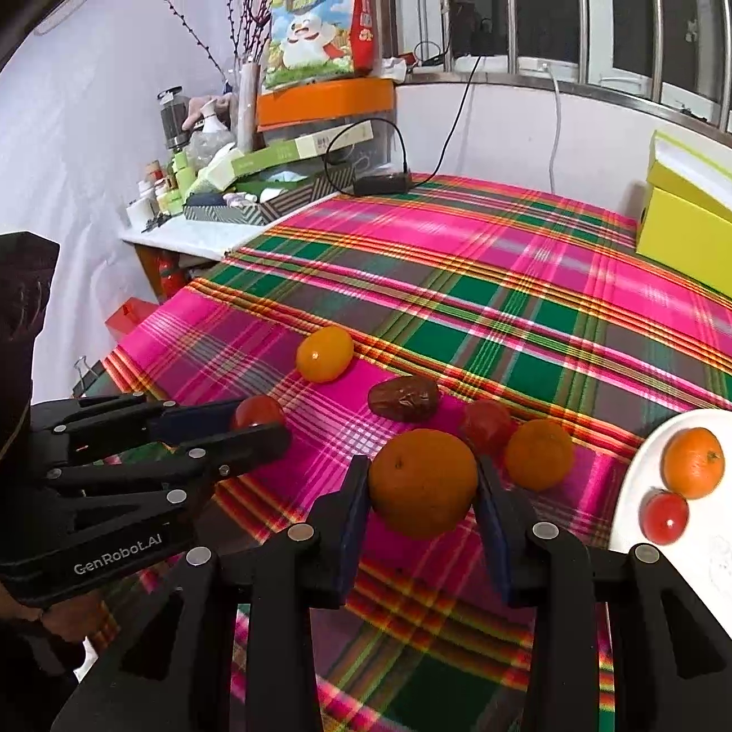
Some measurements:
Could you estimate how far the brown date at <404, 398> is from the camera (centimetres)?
18.8 centimetres
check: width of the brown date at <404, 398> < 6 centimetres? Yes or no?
yes
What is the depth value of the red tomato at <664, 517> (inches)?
5.0 inches
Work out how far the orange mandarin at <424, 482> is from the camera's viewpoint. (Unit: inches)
3.8 inches
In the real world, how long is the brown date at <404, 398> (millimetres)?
41 millimetres
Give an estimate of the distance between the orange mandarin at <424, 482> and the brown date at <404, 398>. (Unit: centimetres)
9.3 centimetres
